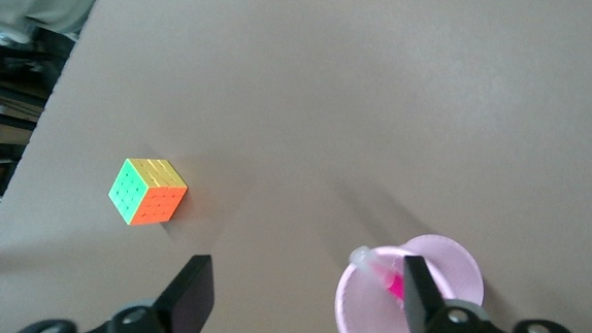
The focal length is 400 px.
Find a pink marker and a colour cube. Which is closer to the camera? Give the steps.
Pink marker: at (365, 259), depth: about 27.7 cm
Colour cube: at (148, 192), depth: about 47.3 cm
Comparison: 27.7 < 47.3
Closer to the camera: pink marker
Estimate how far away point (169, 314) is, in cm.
11.7
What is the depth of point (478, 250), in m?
0.33
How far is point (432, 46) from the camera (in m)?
0.37
